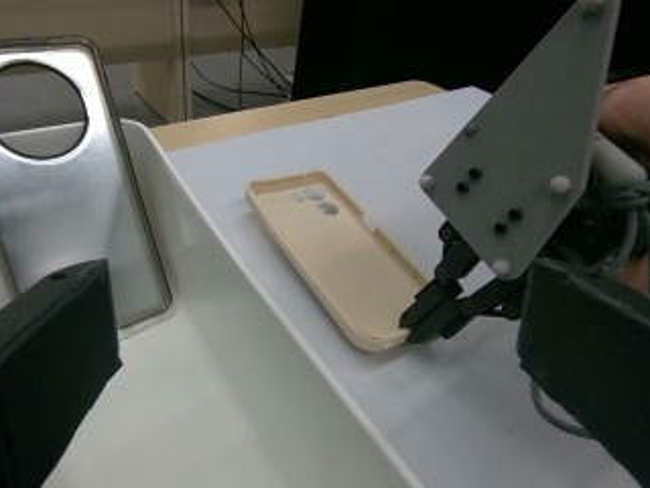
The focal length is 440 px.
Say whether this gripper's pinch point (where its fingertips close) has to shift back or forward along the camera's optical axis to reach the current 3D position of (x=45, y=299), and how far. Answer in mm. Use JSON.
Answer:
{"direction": "back", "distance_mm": 43}

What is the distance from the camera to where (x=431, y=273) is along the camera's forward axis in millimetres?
334

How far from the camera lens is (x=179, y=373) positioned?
0.760 ft

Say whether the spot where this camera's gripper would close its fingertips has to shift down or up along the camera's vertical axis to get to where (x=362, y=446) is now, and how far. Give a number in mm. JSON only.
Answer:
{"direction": "down", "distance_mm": 54}

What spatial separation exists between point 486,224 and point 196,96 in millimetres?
2108

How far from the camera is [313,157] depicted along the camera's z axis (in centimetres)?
44.8

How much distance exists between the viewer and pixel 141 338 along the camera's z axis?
24.3cm

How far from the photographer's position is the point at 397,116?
559 mm

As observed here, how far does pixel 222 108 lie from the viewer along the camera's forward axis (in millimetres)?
1990

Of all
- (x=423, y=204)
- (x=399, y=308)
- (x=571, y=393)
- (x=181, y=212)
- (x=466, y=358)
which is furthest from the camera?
(x=423, y=204)

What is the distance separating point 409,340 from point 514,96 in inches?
6.09

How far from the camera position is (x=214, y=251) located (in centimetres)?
19.1

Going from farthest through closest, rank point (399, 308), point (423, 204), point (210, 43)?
point (210, 43) > point (423, 204) > point (399, 308)

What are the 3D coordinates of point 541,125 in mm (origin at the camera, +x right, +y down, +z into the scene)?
(70, -39, 151)

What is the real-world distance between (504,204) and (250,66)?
2.26 meters

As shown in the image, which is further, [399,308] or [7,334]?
[399,308]

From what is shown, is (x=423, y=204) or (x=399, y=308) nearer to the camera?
(x=399, y=308)

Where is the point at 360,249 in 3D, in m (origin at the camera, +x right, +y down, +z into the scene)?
(0.026, 0.004, 0.340)

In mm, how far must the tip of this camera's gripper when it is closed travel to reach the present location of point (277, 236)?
210

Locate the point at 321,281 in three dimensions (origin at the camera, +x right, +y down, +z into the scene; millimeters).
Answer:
(-3, 25, 300)

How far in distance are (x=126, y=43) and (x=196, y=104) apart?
53.9 centimetres

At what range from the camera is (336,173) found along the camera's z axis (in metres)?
0.43

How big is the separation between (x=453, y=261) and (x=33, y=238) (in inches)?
8.85

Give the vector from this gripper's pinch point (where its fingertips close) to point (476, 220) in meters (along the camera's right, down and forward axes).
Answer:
(0.057, -0.015, 0.057)

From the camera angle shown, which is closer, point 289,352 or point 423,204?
point 289,352

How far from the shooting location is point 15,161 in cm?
20.9

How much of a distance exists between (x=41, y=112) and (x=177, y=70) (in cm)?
71.2
